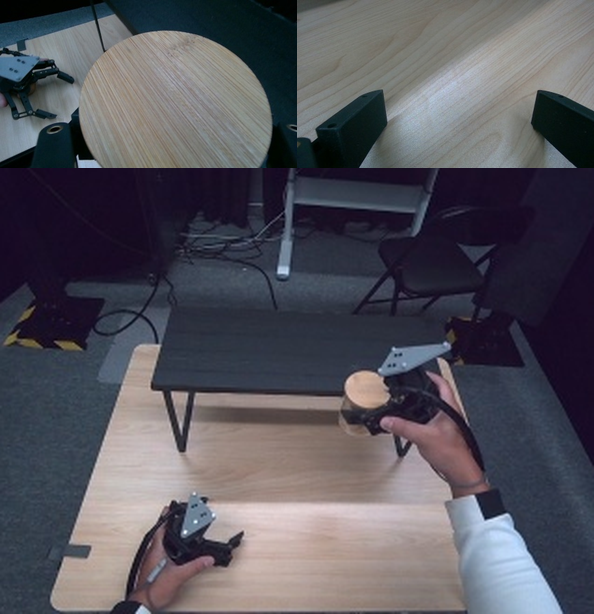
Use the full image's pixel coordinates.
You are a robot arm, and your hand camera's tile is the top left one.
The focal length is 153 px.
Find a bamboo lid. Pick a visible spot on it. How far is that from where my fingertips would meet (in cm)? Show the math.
Where the fingertips would meet: pixel (160, 92), depth ≈ 11.2 cm
Bamboo lid: pixel (175, 97), depth ≈ 6.9 cm
Ahead = object depth - fingertip depth = 6.9 - 11.2 = -4.3 cm
Right of the fingertips ≈ 0.4 cm
Down from the fingertips ≈ 0.0 cm
Total distance = √(ahead² + right² + down²) = √((-4.3)² + 0.4² + 0.0²) = 4.3 cm
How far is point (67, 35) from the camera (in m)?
0.472
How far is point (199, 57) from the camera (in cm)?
8.1
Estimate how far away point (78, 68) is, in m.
0.412
